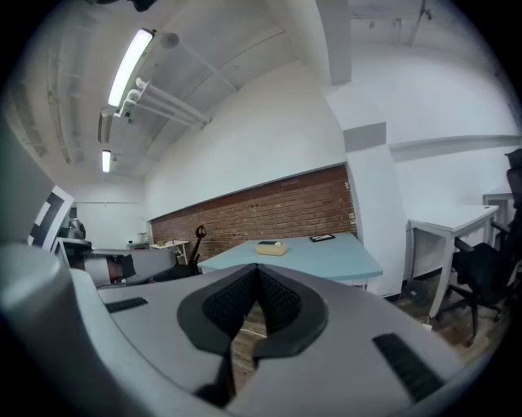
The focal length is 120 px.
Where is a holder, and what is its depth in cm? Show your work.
Position in the image: (272, 248)
Endpoints: (255, 248), (286, 248)
Size in the image = 286 - 255 = 31 px
Physical size ~ 25.5 cm
Depth = focal length * physical size / size in the image = 120 * 25.5 / 31 = 98.7 cm
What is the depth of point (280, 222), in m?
1.440
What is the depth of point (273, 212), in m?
1.481
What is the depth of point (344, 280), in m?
0.446
